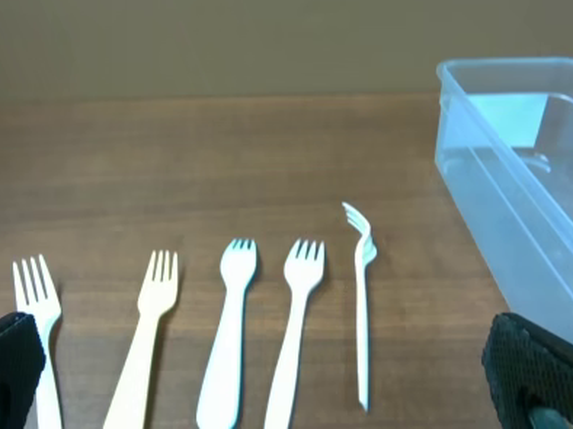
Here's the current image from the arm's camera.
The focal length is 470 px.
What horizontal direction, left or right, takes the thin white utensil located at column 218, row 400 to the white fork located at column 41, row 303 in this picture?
left
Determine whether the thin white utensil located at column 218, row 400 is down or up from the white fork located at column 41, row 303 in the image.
down
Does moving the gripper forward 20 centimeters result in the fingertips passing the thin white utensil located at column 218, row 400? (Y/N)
Y
